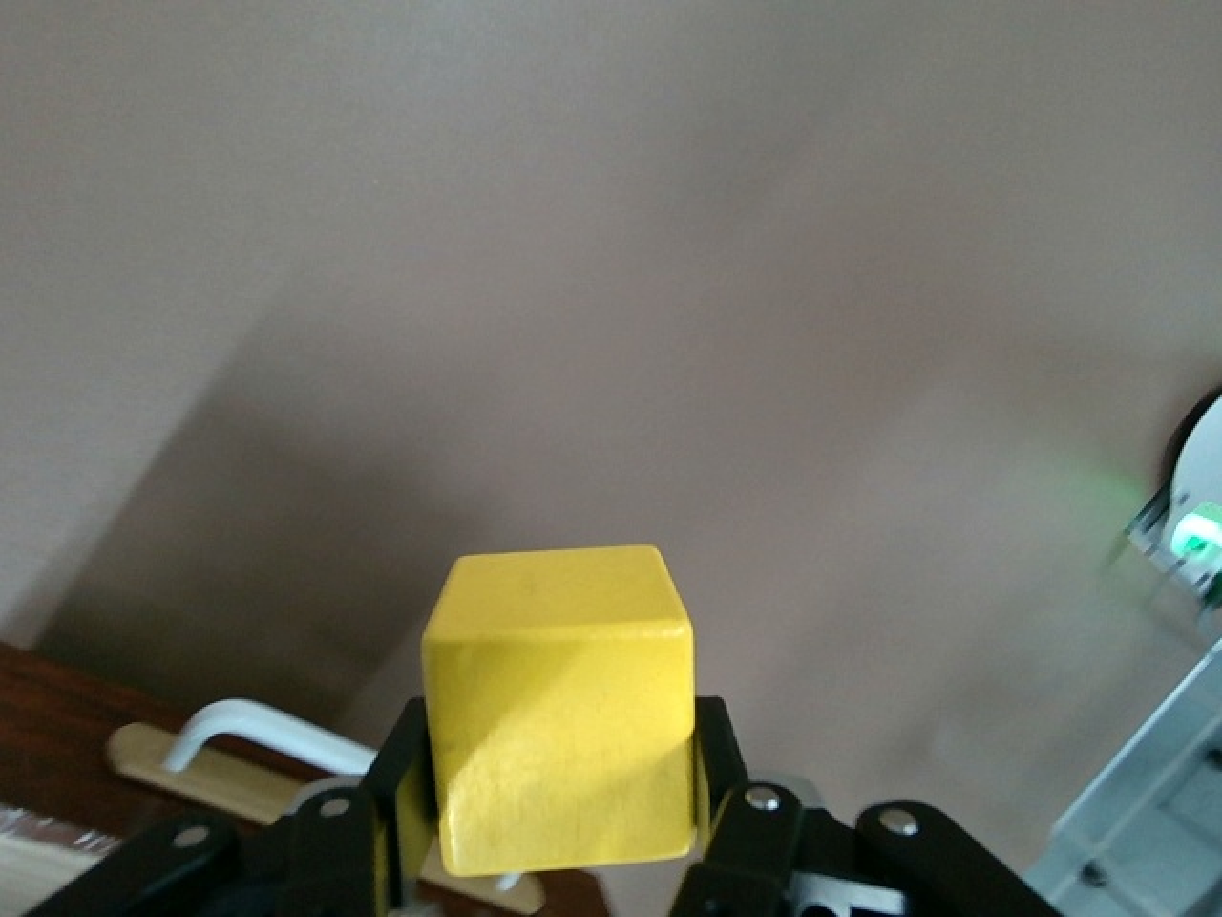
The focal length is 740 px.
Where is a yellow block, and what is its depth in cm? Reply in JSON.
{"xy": [558, 650], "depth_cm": 13.1}
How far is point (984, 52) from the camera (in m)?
0.433
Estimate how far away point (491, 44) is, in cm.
36.1
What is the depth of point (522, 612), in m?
0.141
